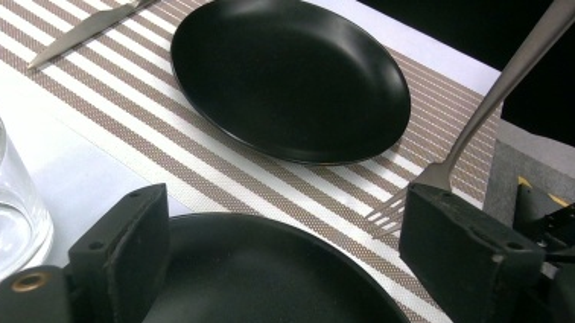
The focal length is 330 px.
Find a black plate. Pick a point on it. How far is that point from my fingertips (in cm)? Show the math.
Where the fingertips would meet: at (281, 204), depth ≈ 11.4 cm
Black plate: at (289, 78), depth ≈ 30.2 cm
Ahead = object depth − fingertip depth = 30.2 − 11.4 = 18.8 cm
Right of the fingertips ≈ 2.4 cm
Down from the fingertips ≈ -10.3 cm
Total distance = √(ahead² + right² + down²) = √(18.8² + 2.4² + (-10.3)²) = 21.6 cm
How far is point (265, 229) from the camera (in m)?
0.185
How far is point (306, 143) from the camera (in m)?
0.256
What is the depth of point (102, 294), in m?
0.067
